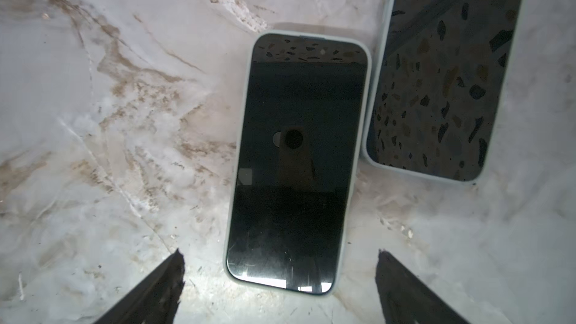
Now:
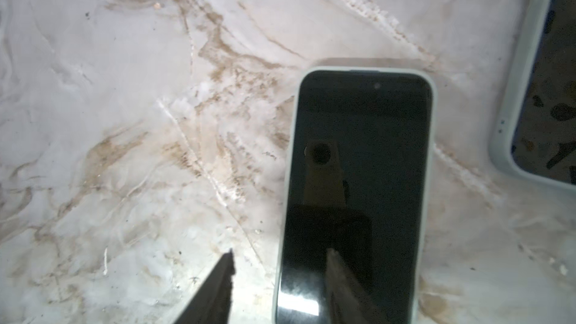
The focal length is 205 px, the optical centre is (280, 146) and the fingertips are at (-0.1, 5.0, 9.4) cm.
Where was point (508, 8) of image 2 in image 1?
[368, 24]
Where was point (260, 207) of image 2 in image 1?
[173, 214]
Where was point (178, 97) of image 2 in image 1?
[81, 114]
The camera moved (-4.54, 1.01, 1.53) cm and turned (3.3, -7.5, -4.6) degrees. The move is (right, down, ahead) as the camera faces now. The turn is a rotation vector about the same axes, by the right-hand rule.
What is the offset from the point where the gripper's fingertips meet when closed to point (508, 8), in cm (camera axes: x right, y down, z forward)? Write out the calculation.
Same point in image 1: (368, 24)
Lens distortion: small
With the camera's turn undone = (368, 24) rotated by (-3.3, 7.5, 4.6) degrees = (408, 40)
Shift in x = 408 - 508 = -100 px
Pixels from centre = 408 - 280 = 128 px
Depth = (focal length * move right - pixels from centre * move ahead) / shift = (205 * (-4.54) - 128 * 1.53) / (-100) = (-930.7 - 195.84) / (-100) = -1126.54 / (-100) = 11.3 cm
Right of the camera ~ 12.6 cm
Down from the camera ~ -7.2 cm
From the fingertips = (right, down, depth) - fingertips = (12.6, -7.2, 11.3) - (-0.1, 5.0, 9.4) = (12.7, -12.2, 1.9) cm
Would the fingertips close on that exact spot? no
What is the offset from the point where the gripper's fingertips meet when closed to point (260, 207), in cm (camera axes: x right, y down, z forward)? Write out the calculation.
Same point in image 1: (173, 214)
Lens distortion: small
With the camera's turn undone = (173, 214) rotated by (-3.3, 7.5, 4.6) degrees = (198, 215)
Shift in x = 198 - 260 = -62 px
Pixels from centre = 198 - 280 = -82 px
Depth = (focal length * move right - pixels from centre * move ahead) / shift = (205 * (-4.54) - (-82) * 1.53) / (-62) = (-930.7 - (-125.46)) / (-62) = -805.24 / (-62) = 13.0 cm
Right of the camera ~ -1.3 cm
Down from the camera ~ 3.6 cm
From the fingertips = (right, down, depth) - fingertips = (-1.3, 3.6, 13.0) - (-0.1, 5.0, 9.4) = (-1.2, -1.4, 3.6) cm
Would the fingertips close on that exact spot? no
